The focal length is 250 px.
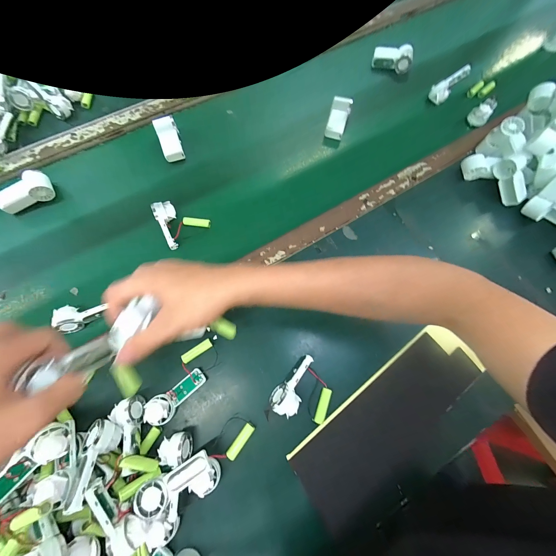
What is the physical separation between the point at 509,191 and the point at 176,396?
0.727 m

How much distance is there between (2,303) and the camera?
0.438 meters

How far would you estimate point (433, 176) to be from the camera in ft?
1.788

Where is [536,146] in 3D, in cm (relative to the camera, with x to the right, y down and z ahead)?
(50.3, -25.6, 48.7)

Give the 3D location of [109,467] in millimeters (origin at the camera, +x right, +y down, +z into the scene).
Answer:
(-219, 247, 327)

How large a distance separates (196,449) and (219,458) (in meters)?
0.037

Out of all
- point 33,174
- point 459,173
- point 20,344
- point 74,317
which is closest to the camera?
point 20,344

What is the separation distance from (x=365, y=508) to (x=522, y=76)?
1428 mm

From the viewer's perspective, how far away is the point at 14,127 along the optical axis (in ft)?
1.737

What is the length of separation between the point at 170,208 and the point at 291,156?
0.940 feet

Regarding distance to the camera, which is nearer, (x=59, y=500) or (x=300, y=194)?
(x=59, y=500)

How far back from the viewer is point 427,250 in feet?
1.587

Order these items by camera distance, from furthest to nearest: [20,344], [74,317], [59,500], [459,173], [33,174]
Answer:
[459,173] > [33,174] > [74,317] > [59,500] > [20,344]

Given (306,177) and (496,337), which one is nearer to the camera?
(496,337)

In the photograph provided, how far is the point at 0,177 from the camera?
51.6 centimetres

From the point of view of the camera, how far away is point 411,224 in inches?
19.77

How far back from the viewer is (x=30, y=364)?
0.709 ft

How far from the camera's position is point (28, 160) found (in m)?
0.525

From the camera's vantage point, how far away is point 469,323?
0.245m

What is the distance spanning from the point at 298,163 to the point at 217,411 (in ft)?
1.671

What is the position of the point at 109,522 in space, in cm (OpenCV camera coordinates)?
(-19.4, 28.1, 28.8)

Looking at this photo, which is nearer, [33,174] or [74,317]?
[74,317]

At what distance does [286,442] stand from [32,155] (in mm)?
744
